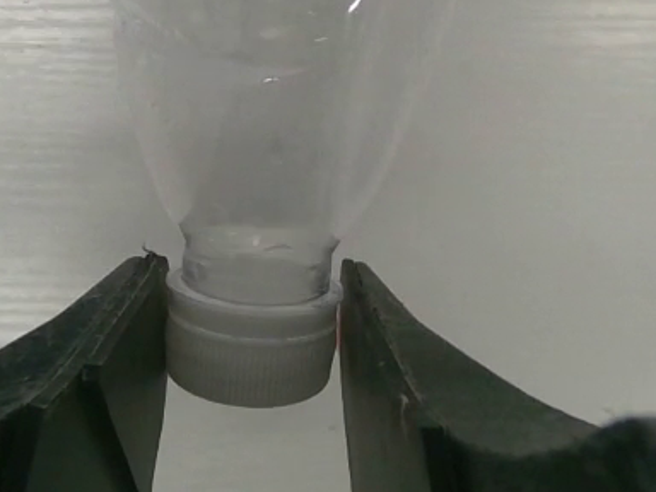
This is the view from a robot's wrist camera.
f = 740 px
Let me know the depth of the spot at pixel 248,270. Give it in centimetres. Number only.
13.4

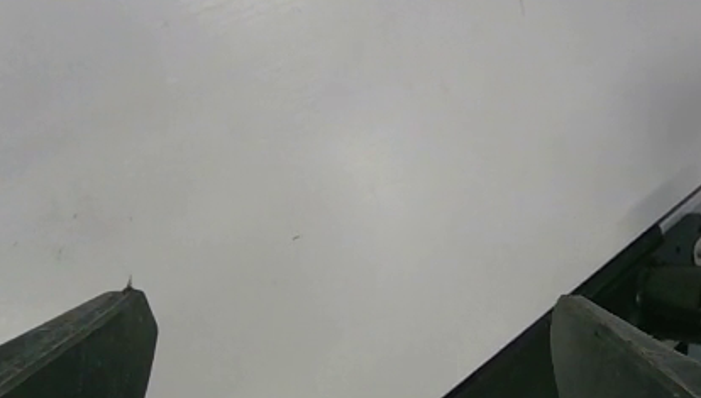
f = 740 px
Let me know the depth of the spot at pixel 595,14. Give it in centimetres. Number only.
55.6

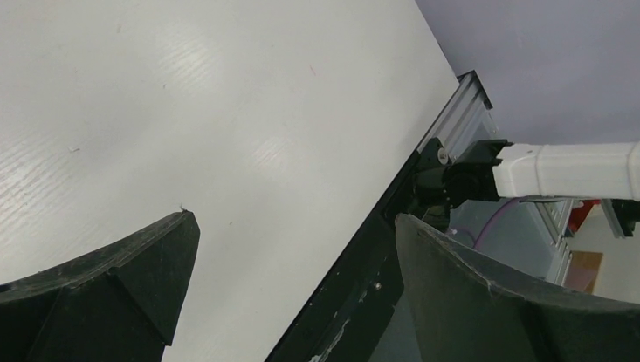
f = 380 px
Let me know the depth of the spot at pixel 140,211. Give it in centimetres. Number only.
36.5

